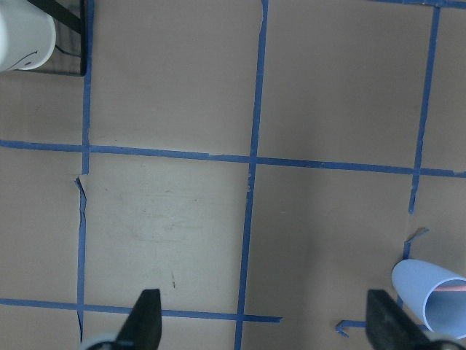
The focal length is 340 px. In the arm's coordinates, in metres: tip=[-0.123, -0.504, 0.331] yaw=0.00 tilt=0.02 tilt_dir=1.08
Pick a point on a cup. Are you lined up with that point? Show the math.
Cup: at (416, 278)
Going straight down, the gripper lands at: (241, 196)
Error right in the picture ≈ 0.230 m
Error up in the picture ≈ -0.104 m
Picture right, in the arm's axes = (cos(yaw), sin(yaw)) = (cos(0.00), sin(0.00)) = (1.000, 0.000)
Picture up, in the arm's axes = (-sin(yaw), cos(yaw)) = (0.000, 1.000)
Move = error right × picture right + error up × picture up = 0.230 × (1.000, 0.000) + (-0.104) × (0.000, 1.000) = (0.230, -0.104) m
New position = tip + move = (-0.123, -0.504) + (0.230, -0.104) = (0.107, -0.608) m
Length of the move = √(0.230² + (-0.104)²) = 0.252 m
Lined up (within 0.02 m)? 0.252 ≥ 0.02, so no
